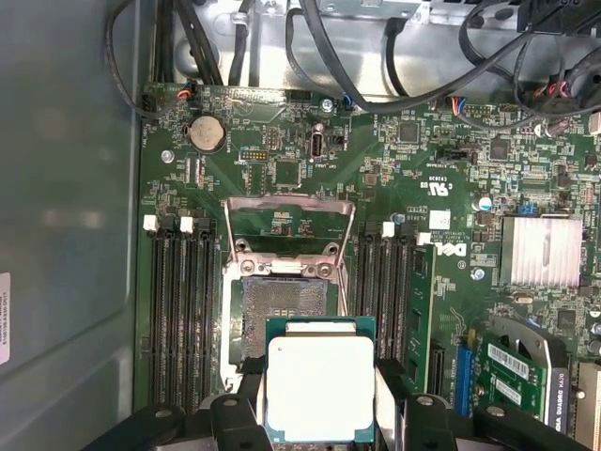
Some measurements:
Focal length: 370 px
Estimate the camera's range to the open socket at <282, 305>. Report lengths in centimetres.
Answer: 22.9
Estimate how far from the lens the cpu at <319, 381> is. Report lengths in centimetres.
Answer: 14.3
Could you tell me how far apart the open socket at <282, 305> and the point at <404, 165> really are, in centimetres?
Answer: 11.6
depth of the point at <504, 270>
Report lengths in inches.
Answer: 9.1
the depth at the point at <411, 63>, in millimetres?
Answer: 243
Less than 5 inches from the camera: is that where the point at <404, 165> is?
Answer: nope
